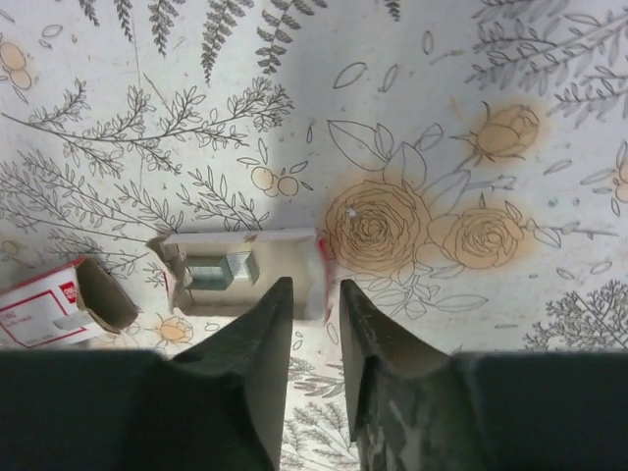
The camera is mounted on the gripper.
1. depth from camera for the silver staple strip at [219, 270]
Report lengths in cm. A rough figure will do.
Roughly 17 cm.
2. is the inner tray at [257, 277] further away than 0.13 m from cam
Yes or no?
Yes.
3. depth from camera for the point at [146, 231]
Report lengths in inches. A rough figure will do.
Roughly 7 in from the viewpoint.
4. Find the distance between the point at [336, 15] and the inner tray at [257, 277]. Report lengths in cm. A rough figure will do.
Roughly 10 cm.
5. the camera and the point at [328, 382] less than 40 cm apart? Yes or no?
Yes.
